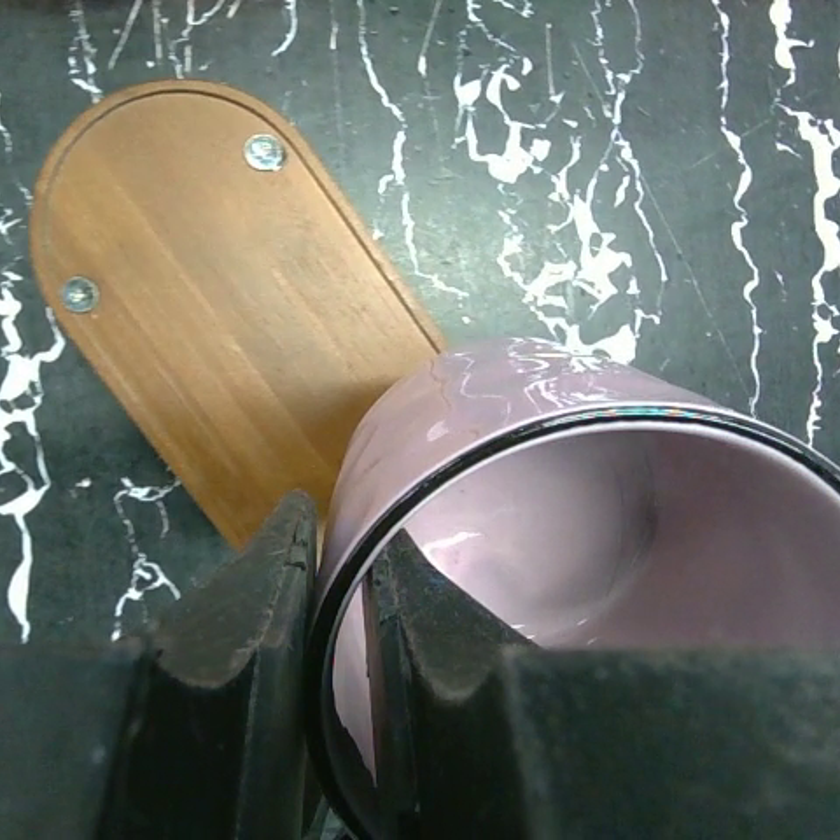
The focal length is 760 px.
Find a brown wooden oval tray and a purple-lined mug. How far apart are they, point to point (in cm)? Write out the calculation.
Brown wooden oval tray: pixel (258, 324), depth ≈ 25.2 cm
Purple-lined mug: pixel (634, 520), depth ≈ 17.1 cm
Offset in the image plane ≈ 11.0 cm
Depth offset = 25.2 − 17.1 = 8.1 cm
Straight-line distance = √(offset in the image plane² + depth offset²) = √(11.0² + 8.1²) = 13.7 cm
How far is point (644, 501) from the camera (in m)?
0.168
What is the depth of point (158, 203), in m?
0.245
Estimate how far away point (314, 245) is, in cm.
25.1
